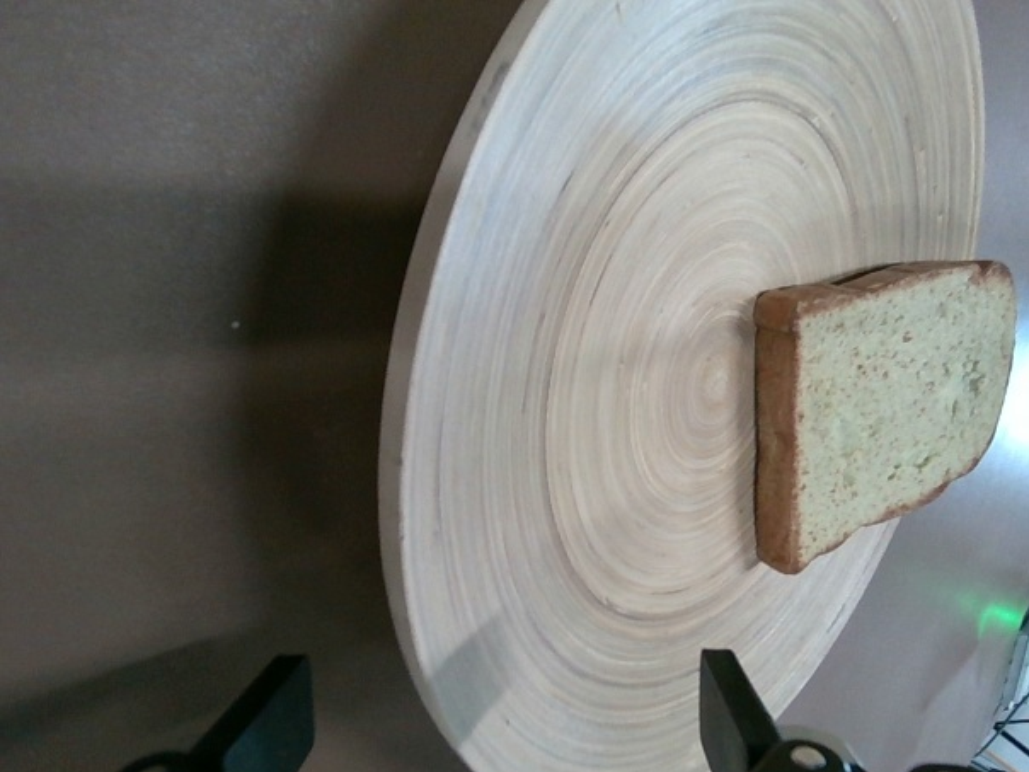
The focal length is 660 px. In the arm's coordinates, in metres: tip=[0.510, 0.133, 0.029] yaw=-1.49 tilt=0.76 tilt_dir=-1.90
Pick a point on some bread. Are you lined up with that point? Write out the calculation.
Bread: pixel (883, 365)
Spot straight below the gripper: (496, 655)
Offset right in the picture ≈ 0.189 m
Offset up in the picture ≈ 0.039 m
Picture right, in the arm's axes = (cos(yaw), sin(yaw)) = (cos(-1.49), sin(-1.49)) = (0.081, -0.997)
Picture up, in the arm's axes = (-sin(yaw), cos(yaw)) = (0.997, 0.081)
Move = offset right · picture right + offset up · picture up = 0.189 · (0.081, -0.997) + 0.039 · (0.997, 0.081) = (0.054, -0.185) m
Target = tip + move = (0.510, 0.133) + (0.054, -0.185) = (0.564, -0.052) m
Length of the move = √(0.054² + (-0.185)²) = 0.193 m
Lined up (within 0.02 m)? 0.193 ≥ 0.02, so no
